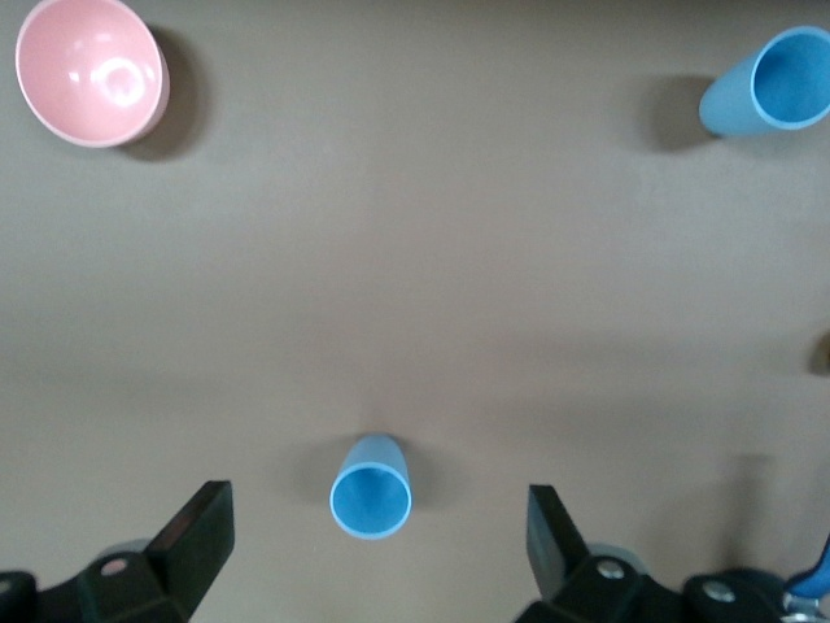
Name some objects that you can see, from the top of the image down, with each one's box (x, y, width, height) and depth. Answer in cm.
- pink bowl: [16, 0, 153, 147], 50.4 cm
- blue plastic cup: [699, 26, 131, 109], 48.4 cm
- blue plastic cup: [329, 435, 83, 105], 55.6 cm

